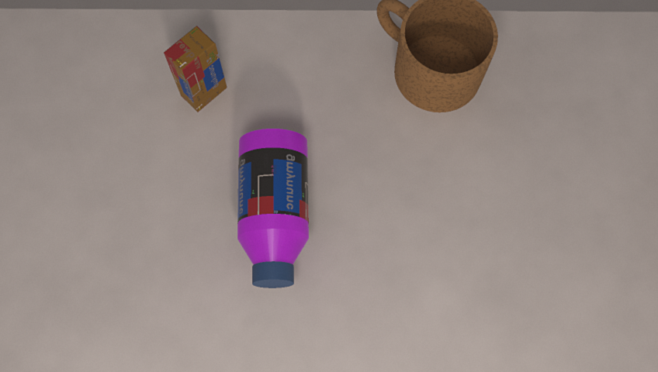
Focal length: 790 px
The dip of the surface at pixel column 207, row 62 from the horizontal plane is 90°.
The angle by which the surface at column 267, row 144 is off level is 6°.
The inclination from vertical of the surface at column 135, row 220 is 90°.
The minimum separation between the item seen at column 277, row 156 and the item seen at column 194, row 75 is 5.2 centimeters.
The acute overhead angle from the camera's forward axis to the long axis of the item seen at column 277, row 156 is 2°.
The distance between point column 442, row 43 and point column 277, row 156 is 18.6 centimeters.
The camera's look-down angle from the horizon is 71°.
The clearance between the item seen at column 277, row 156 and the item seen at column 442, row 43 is 9.2 centimeters.
